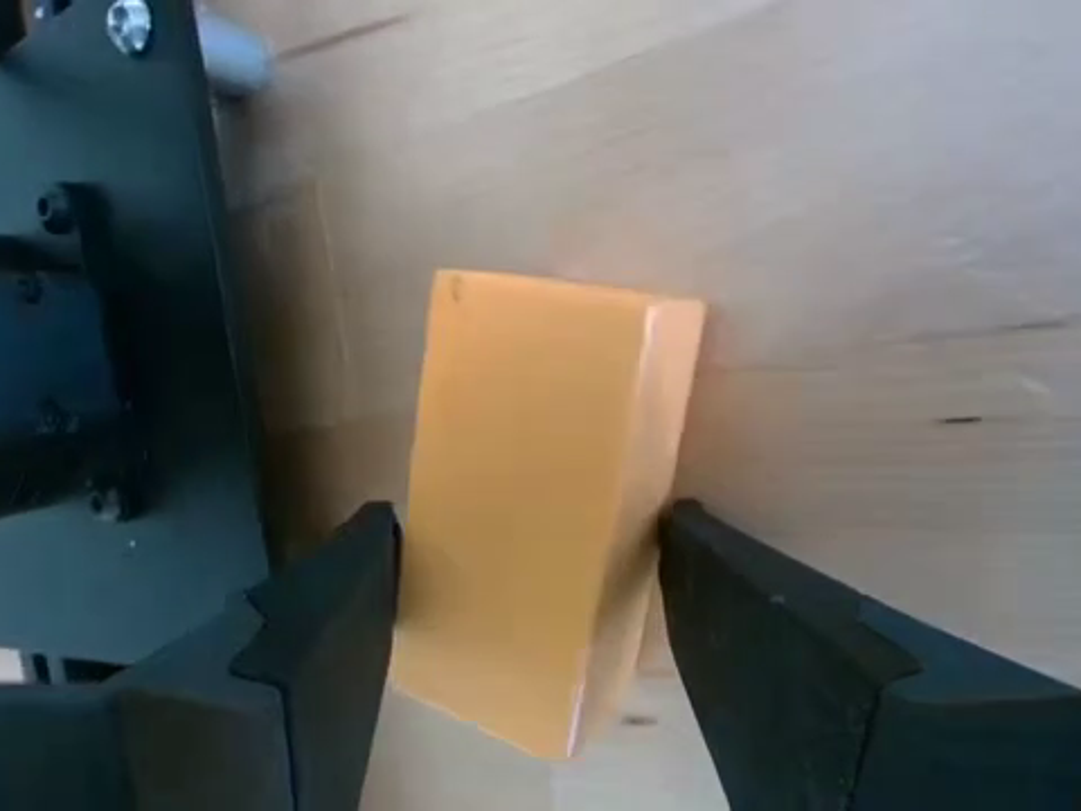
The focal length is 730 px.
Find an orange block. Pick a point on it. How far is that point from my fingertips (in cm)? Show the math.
Where the fingertips would meet: pixel (515, 541), depth: about 11.0 cm
Orange block: pixel (543, 519), depth: about 10.0 cm
Ahead = object depth - fingertip depth = 10.0 - 11.0 = -1.0 cm
Right of the fingertips: about 0.3 cm
Down from the fingertips: about -0.5 cm
Distance = sqrt(ahead^2 + right^2 + down^2) = sqrt((-1.0)^2 + 0.3^2 + (-0.5)^2) = 1.2 cm
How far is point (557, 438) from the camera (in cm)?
9.8
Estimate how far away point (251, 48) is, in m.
0.147
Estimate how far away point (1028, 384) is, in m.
0.094
